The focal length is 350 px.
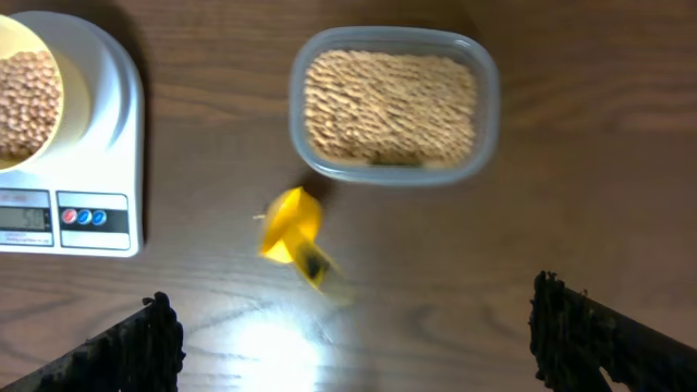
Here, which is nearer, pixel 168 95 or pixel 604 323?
pixel 604 323

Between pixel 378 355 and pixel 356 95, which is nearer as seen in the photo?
pixel 356 95

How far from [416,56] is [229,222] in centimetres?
23.2

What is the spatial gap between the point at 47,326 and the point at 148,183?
18.0cm

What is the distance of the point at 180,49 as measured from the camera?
343 millimetres

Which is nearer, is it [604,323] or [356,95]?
[604,323]

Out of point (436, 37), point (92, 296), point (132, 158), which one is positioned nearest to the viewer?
point (436, 37)

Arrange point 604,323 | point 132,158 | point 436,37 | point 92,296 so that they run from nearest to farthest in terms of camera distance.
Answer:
point 604,323 → point 436,37 → point 132,158 → point 92,296

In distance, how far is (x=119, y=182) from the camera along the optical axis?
0.326 m

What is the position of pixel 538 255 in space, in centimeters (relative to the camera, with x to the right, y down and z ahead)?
(19.3, 6.1, 35.1)

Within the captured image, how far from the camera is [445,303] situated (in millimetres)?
353

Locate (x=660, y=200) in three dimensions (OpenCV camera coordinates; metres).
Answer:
(0.314, 0.007, 0.349)

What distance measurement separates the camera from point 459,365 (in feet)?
1.168

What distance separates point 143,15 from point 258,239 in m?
0.245

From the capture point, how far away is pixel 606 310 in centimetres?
7.3

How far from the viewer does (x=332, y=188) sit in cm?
34.8

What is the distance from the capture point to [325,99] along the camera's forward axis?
0.948 ft

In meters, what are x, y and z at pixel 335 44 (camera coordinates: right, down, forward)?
(-0.007, -0.119, 0.281)

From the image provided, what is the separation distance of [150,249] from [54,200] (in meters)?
0.095

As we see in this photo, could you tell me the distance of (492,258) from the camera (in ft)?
1.152

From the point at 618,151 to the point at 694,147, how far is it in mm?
75

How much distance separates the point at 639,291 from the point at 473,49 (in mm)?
300

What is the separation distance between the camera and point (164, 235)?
0.351m
